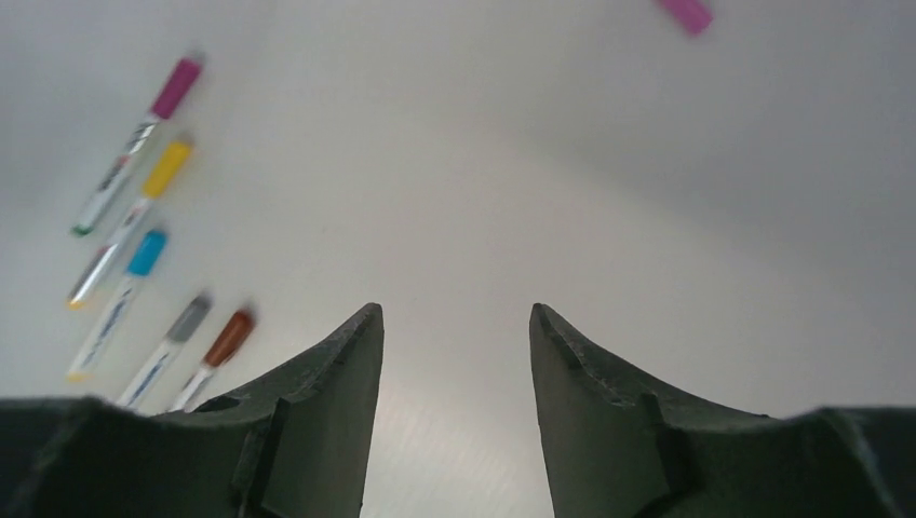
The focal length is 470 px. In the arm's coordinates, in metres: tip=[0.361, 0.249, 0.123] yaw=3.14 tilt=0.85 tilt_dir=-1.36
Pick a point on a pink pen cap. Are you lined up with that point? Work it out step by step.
Pink pen cap: at (189, 67)
Going straight down, the gripper lands at: (505, 275)
Offset right in the image ~ -0.194 m
Offset up in the image ~ 0.125 m
Image right, in the arm's axes = (cos(yaw), sin(yaw)) = (cos(3.14), sin(3.14)) = (-1.000, 0.002)
Image up, in the arm's axes = (-sin(yaw), cos(yaw)) = (-0.002, -1.000)
Move = offset right * image right + offset up * image up = -0.194 * (-1.000, 0.002) + 0.125 * (-0.002, -1.000) = (0.194, -0.125) m
New position = tip + move = (0.361, 0.249) + (0.194, -0.125) = (0.555, 0.124) m
Length of the move = sqrt(0.194**2 + (-0.125)**2) = 0.231 m
Lined up (within 0.02 m)? 0.231 >= 0.02, so no
